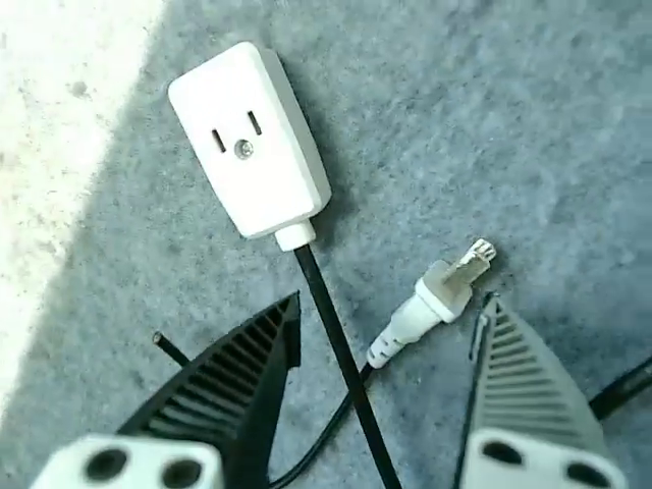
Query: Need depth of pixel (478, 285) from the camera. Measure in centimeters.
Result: approximately 14.5 cm
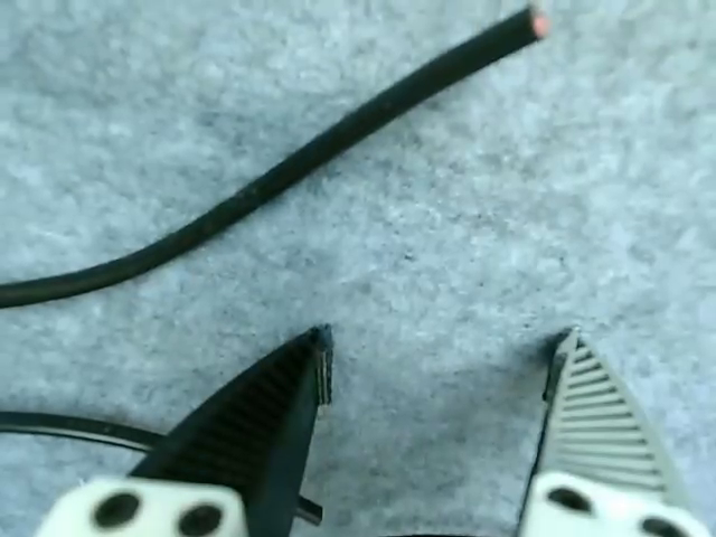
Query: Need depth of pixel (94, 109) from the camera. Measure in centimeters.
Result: approximately 9.1 cm
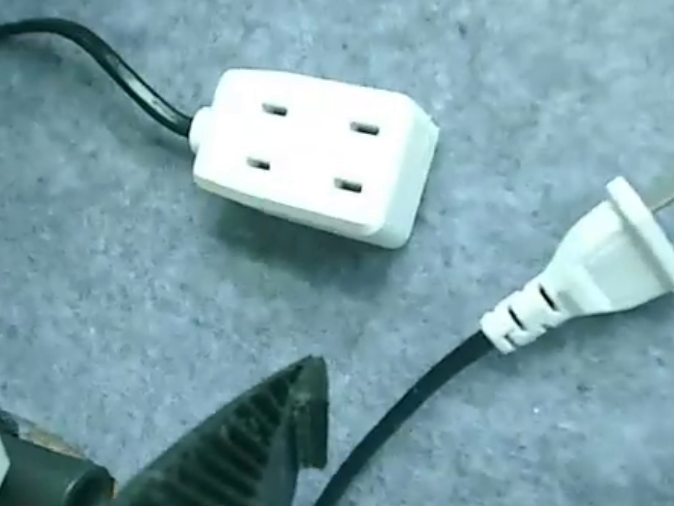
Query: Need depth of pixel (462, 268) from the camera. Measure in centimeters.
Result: approximately 14.8 cm
